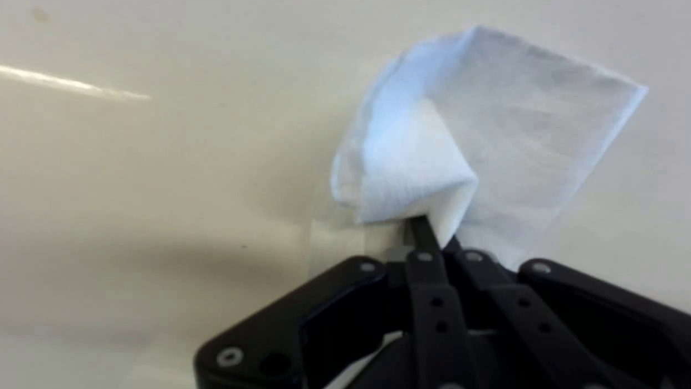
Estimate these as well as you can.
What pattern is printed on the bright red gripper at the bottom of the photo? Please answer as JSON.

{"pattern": null, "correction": "The gripper is black, not bright red, and no printed pattern is visible on it."}

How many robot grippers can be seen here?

There is one gripper in view.

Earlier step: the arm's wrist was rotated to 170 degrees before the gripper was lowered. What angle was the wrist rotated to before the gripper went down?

The wrist was rotated to 170 degrees.

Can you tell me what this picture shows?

A black robot gripper is holding or touching a thin, folded white sheet that looks like a napkin or tissue, above a pale, shiny surface.

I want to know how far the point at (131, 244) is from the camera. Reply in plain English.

That's 16.8 cm.

